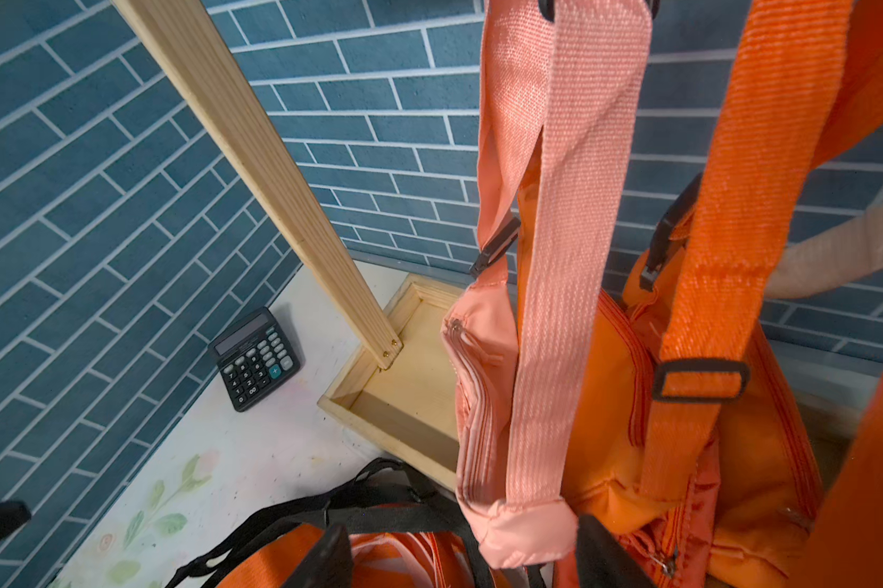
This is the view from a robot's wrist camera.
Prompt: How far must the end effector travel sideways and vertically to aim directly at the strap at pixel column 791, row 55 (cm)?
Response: right by 8.4, then up by 10.5

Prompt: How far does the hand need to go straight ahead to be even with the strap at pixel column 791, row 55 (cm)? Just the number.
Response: 4.7

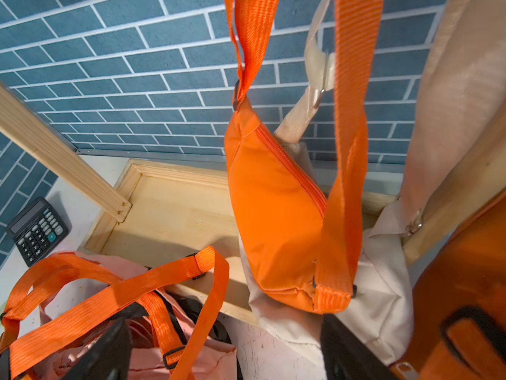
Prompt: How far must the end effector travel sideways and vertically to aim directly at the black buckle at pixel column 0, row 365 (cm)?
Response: left by 28.8, then down by 24.2

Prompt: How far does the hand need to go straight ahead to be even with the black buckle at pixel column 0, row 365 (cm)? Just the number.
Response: 11.8

